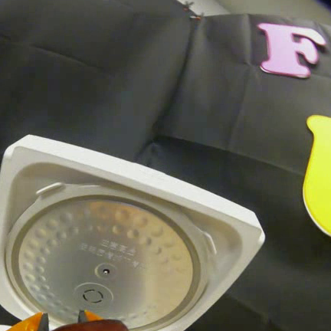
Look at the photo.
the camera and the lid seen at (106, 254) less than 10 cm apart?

no

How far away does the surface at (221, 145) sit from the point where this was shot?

67.2 cm

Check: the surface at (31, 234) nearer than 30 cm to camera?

yes

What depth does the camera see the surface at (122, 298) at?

18.7 cm

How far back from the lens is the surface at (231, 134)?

67.0 cm

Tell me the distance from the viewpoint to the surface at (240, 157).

65.4 cm

